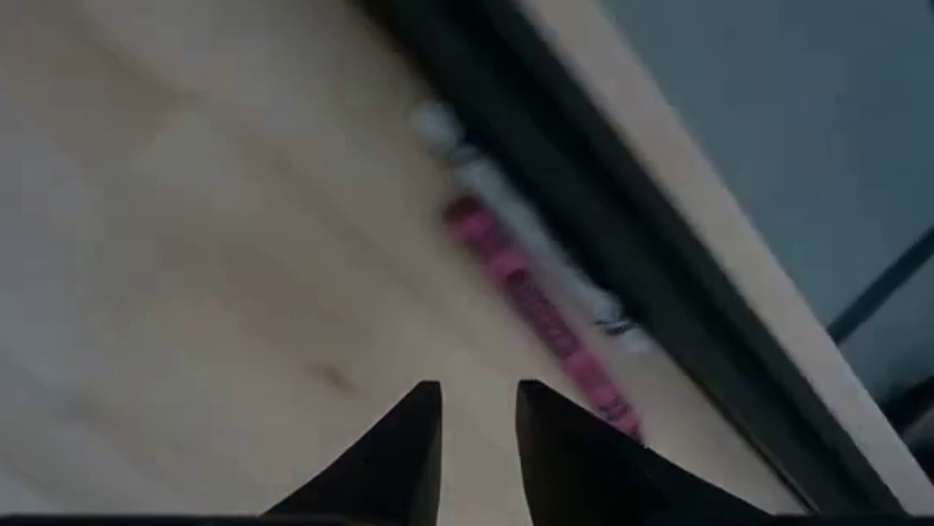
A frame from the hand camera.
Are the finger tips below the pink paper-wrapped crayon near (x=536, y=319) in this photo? yes
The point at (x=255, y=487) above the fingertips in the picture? no
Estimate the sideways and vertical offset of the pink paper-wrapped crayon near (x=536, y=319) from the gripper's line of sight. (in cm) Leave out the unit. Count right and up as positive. 1.7, 0.1
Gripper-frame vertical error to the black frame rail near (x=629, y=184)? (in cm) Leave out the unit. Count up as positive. 3.8
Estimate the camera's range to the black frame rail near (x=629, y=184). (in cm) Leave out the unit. 12.1
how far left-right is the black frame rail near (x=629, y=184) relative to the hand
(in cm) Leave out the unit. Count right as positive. 3.3
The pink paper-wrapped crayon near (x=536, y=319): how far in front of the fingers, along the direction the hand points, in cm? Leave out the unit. 3.9
